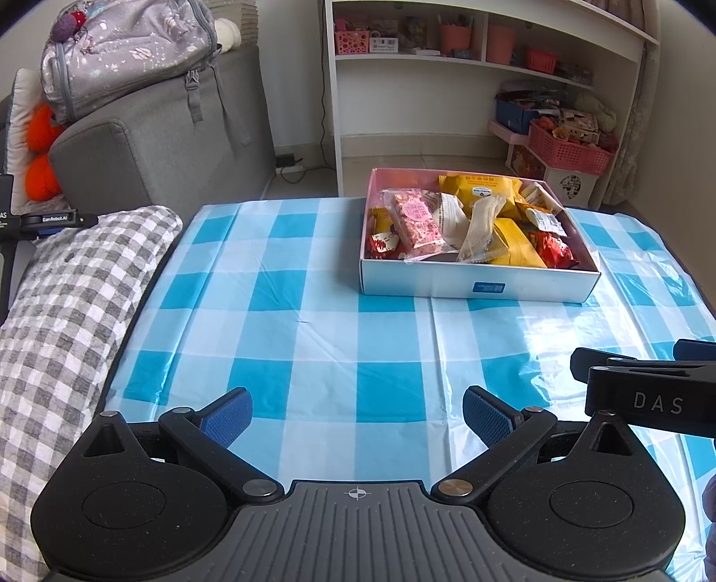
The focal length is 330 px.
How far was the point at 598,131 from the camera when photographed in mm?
752

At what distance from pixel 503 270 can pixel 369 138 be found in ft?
3.640

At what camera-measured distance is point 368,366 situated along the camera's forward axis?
281 millimetres

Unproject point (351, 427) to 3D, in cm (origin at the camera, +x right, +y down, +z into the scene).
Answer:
(-0.6, 8.9, 24.6)

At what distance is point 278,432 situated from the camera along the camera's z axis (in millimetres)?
243

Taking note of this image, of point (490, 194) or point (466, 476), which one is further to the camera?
point (490, 194)

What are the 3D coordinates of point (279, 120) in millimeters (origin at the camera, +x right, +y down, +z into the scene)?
(-289, -692, 1056)

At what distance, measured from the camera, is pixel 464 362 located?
0.920 feet

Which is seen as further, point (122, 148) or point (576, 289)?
point (122, 148)

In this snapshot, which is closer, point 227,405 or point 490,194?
point 227,405

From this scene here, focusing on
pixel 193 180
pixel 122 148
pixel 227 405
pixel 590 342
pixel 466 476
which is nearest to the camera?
pixel 466 476

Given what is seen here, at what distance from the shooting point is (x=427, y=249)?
11.93 inches

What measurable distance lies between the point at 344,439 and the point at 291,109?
1.166 meters

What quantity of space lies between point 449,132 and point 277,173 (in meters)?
0.707

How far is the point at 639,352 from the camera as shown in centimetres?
26.3

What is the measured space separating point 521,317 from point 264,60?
1.140 m

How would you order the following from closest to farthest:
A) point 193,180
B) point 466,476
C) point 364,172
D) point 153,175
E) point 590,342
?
point 466,476
point 590,342
point 153,175
point 193,180
point 364,172

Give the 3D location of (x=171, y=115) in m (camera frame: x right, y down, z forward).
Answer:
(-0.302, -0.315, 0.409)

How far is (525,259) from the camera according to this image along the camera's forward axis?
0.302 metres

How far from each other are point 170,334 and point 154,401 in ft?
0.251

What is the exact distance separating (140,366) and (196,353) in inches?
2.52

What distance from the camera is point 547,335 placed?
11.30 inches

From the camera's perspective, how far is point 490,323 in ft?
0.996
